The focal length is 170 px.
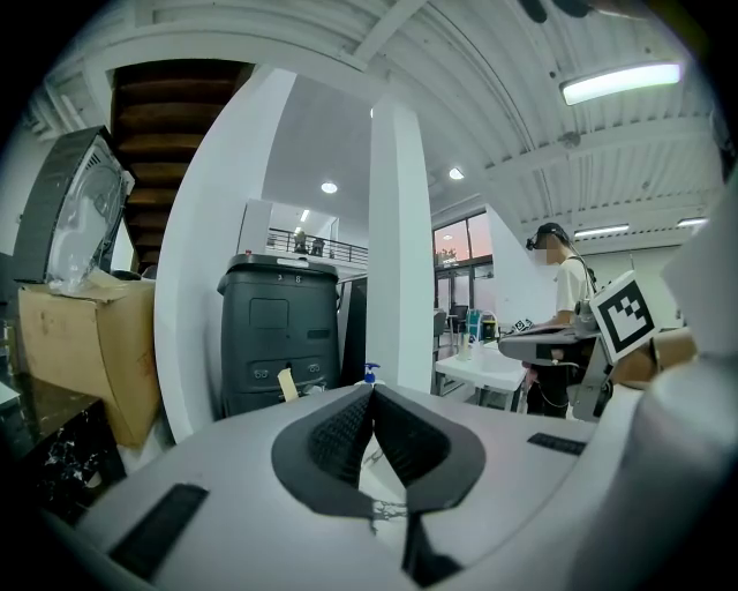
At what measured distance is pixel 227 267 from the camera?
1.963ft

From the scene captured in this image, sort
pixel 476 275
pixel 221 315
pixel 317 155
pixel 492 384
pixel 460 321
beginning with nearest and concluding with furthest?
pixel 221 315, pixel 492 384, pixel 460 321, pixel 317 155, pixel 476 275

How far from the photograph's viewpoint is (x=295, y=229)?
557.5 cm

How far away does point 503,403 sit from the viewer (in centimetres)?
129.7

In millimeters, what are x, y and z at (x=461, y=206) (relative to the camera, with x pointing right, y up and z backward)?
(3107, 3175, -5249)

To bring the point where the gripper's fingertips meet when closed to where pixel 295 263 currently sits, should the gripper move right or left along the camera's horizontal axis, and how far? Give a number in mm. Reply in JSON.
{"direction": "left", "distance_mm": 320}

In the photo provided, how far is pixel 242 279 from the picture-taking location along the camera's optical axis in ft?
1.971

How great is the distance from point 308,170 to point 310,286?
5.273m

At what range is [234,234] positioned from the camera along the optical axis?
1.206m

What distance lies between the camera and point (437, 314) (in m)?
2.592

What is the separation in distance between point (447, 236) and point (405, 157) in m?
6.339

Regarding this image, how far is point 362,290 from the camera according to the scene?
1.068m

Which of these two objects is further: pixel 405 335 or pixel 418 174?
pixel 418 174

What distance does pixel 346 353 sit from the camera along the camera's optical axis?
1101 mm

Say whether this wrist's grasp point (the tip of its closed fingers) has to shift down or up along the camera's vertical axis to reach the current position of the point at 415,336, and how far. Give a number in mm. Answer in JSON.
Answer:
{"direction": "down", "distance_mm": 101}

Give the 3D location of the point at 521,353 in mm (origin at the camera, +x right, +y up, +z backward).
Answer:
(192, -73, -178)

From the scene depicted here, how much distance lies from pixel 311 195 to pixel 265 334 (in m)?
6.040

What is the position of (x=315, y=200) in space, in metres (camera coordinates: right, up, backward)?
(-1.965, 3.373, -5.423)

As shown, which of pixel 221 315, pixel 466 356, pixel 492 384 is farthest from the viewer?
pixel 466 356

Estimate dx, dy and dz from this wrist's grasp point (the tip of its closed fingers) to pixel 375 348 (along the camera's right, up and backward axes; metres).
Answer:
(0.006, -0.170, -0.640)

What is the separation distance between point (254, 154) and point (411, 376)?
2051 mm

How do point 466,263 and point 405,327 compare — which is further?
point 466,263

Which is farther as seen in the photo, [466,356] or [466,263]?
[466,263]

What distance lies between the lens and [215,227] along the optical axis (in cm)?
69.2

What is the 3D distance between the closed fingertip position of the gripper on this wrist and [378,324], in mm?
629

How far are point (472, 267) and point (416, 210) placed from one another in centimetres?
578.9

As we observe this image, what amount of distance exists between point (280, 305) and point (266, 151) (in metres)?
2.545
